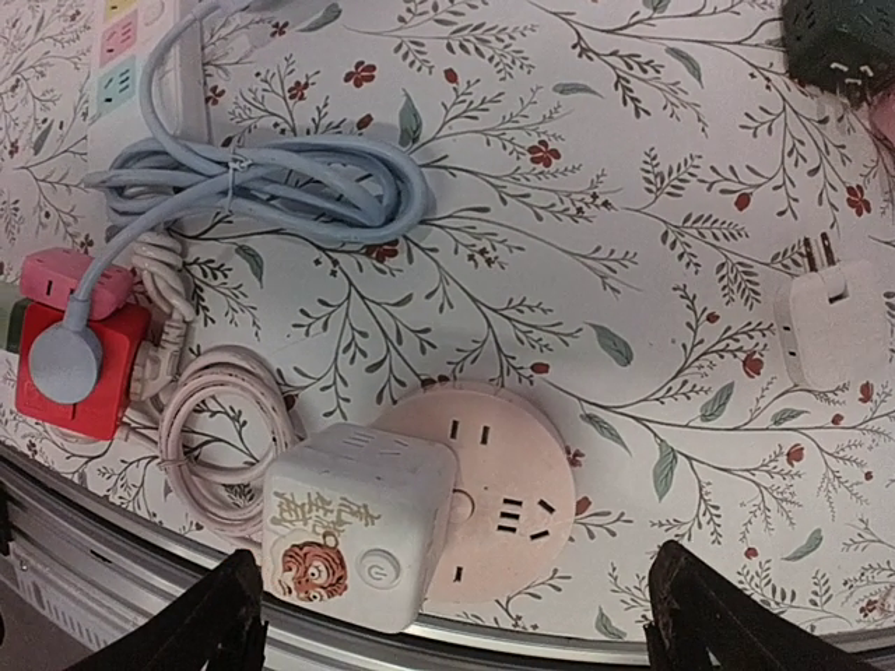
Reading the picture like a line of English text, which of the red cube socket at pixel [94, 418] or the round pink socket at pixel [513, 495] would you reach first?
A) the red cube socket B) the round pink socket
-> A) the red cube socket
For an observer opposite the camera and looking at it, does the red cube socket at pixel [94, 418] appear to the left of the round pink socket at pixel [513, 495]?
A) yes B) no
-> B) no
